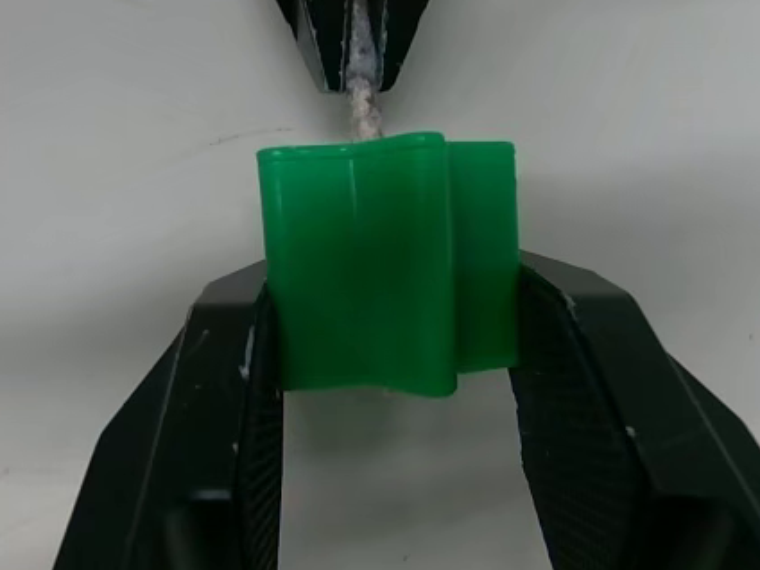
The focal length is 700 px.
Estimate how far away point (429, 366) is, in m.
0.081
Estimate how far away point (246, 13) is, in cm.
11.3
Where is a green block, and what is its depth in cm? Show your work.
Location: (389, 232)
Edges: (385, 138), (395, 387)
Size in the image = √((395 - 385)² + (387 - 138)²) = 249 px
Real size ≈ 2.9 cm
Distance = focal length × real size / size in the image = 700 × 2.9 / 249 = 8.2 cm
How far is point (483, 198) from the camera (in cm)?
8.4
